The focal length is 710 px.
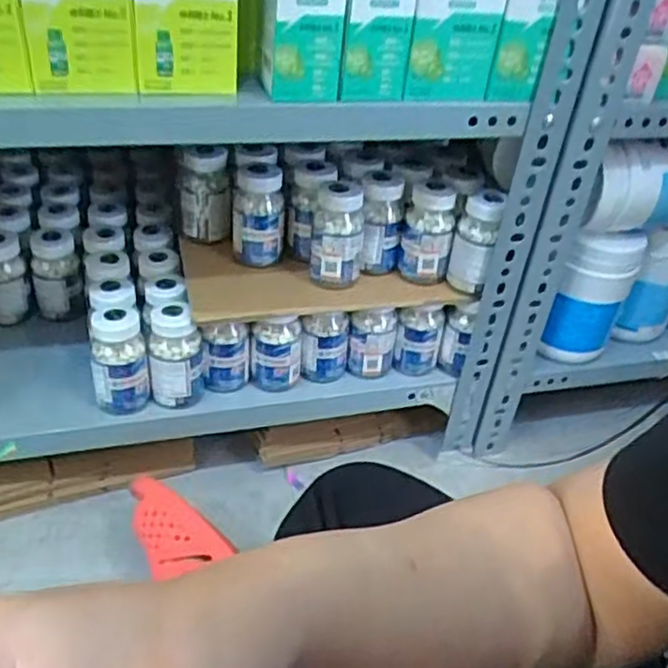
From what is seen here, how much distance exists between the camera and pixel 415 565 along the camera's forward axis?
272mm

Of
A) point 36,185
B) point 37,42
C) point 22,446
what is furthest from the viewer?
point 36,185

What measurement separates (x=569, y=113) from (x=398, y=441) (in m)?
0.423

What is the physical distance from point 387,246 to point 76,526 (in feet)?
1.375

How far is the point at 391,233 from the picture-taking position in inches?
27.36

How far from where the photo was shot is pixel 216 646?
18.9cm

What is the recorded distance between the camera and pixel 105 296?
0.659 m

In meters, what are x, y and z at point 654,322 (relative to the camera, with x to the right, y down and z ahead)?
(0.381, -0.014, 0.839)

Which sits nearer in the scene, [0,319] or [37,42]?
[37,42]

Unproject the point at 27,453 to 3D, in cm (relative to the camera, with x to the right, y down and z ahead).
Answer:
(-28.1, 11.0, 65.0)

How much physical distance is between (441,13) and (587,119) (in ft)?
0.547

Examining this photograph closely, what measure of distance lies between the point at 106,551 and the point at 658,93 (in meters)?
0.664

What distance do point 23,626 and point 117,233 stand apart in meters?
0.630

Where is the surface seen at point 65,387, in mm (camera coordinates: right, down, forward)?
(-258, 51, 678)

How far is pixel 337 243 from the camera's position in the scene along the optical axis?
65.6 centimetres

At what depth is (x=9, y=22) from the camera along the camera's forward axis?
466 millimetres

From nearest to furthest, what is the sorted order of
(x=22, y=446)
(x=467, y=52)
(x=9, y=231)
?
(x=467, y=52) < (x=22, y=446) < (x=9, y=231)

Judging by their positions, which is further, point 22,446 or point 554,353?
point 554,353

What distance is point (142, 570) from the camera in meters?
0.687

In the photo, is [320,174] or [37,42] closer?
[37,42]

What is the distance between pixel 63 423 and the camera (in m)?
0.649

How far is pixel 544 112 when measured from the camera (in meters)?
0.592

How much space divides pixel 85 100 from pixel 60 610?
406 mm
